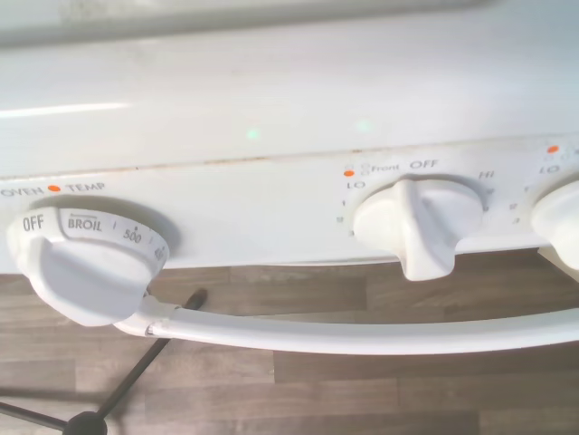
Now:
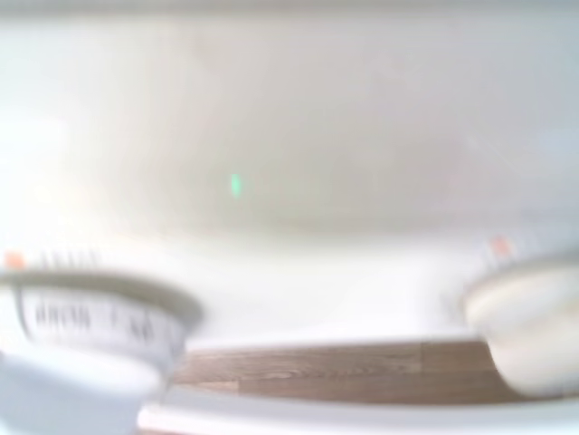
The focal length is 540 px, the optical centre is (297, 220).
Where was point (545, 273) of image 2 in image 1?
[390, 194]
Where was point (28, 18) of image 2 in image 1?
[53, 50]
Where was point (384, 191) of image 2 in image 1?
[261, 139]
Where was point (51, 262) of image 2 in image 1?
[76, 192]
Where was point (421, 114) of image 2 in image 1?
[266, 92]
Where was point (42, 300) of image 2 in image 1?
[72, 214]
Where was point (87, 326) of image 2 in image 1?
[99, 230]
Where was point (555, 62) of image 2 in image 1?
[338, 60]
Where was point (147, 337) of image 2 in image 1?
[136, 240]
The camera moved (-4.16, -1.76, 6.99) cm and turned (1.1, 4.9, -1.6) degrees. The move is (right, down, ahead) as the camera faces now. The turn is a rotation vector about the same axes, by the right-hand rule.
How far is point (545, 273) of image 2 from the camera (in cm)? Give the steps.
Match in image 1: (390, 194)
Lens distortion: small
Corrected for the turn = (390, 194) rotated by (-1.1, -4.9, 1.6) degrees = (344, 207)
Parallax in x = 344 - 545 = -201 px
Pixels from centre = 344 - 297 = 47 px
Depth = (focal length · move right - pixels from centre · move ahead) / parallax = (540 · (-4.16) - 47 · 6.99) / (-201) = (-2246.4 - 328.53) / (-201) = -2574.93 / (-201) = 12.8 cm
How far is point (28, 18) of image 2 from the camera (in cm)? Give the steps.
Match in image 1: (53, 50)
Lens distortion: small
Corrected for the turn = (53, 50) rotated by (-1.1, -4.9, 1.6) degrees = (2, 47)
Parallax in y = 47 - 18 = 29 px
Pixels from centre = 47 - 220 = -173 px
Depth = (focal length · move down - pixels from centre · move ahead) / parallax = (540 · (-1.76) - (-173) · 6.99) / 29 = (-950.4 - (-1209.27)) / 29 = 258.87 / 29 = 8.9 cm
